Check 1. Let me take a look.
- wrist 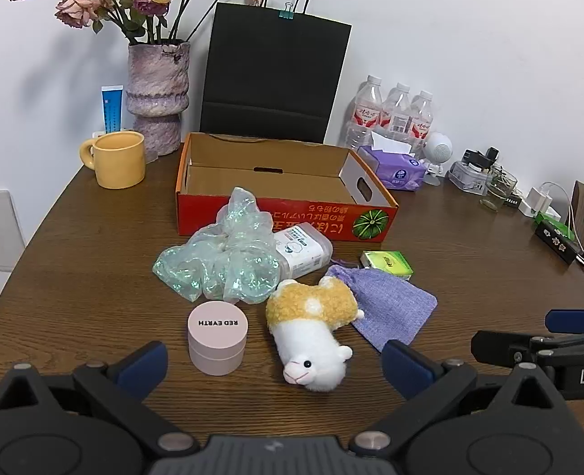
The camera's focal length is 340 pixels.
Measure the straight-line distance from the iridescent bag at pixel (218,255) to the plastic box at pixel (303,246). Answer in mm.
About 115 millimeters, straight-line.
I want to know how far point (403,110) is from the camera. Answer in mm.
The depth is 744 millimeters.
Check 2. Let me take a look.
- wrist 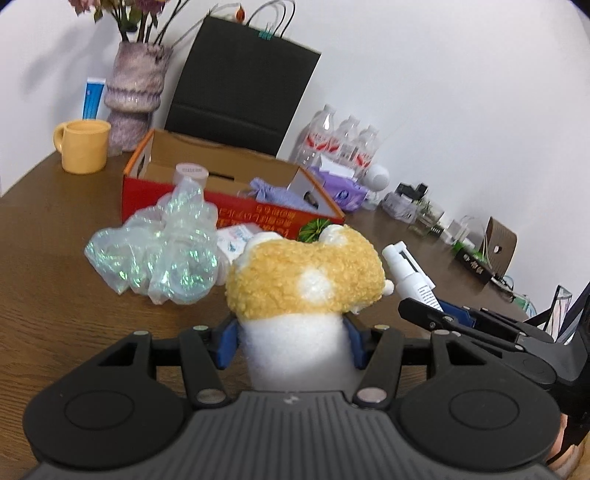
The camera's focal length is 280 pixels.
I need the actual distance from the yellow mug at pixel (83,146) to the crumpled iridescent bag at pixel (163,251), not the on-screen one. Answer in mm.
Somewhere around 311 millimeters.
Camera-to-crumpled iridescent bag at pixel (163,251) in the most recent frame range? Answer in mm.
That's 224 millimeters.
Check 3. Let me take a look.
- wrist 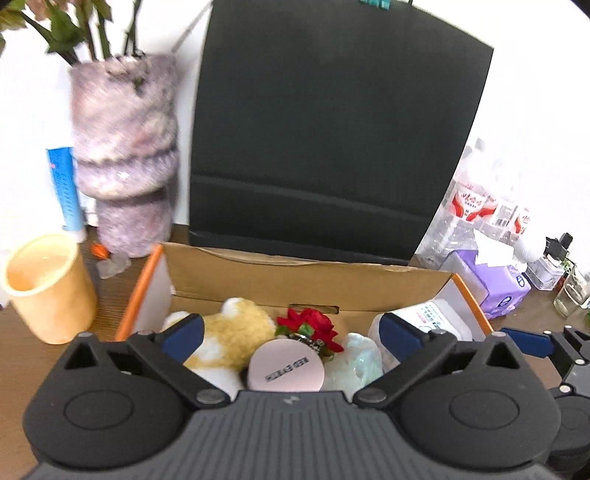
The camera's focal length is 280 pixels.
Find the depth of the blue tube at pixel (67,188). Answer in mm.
Somewhere near 257 millimeters.
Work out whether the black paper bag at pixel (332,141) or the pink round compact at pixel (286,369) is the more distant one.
The black paper bag is further.
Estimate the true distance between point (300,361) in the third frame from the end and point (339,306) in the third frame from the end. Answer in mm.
approx 82 millimeters
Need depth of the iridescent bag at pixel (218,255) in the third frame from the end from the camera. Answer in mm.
About 354 millimeters.
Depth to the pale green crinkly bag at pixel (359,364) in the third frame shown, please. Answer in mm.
It's about 195 millimeters away.
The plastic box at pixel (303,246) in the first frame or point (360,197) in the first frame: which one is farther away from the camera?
Point (360,197) in the first frame is more distant.
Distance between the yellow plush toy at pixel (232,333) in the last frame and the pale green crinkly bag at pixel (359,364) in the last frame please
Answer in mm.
Straight line: 100 millimeters.
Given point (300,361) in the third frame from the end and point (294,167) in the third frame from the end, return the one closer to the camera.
Looks like point (300,361) in the third frame from the end.
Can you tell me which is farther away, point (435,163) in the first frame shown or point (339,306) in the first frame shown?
The farther one is point (435,163) in the first frame shown.
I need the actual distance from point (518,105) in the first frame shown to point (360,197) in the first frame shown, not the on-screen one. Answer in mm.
My estimate is 668 millimeters.
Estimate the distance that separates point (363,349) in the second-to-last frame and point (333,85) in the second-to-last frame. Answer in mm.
The distance is about 701 millimeters.
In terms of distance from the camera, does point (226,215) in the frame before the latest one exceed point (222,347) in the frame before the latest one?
Yes
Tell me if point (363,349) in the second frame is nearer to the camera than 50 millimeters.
No
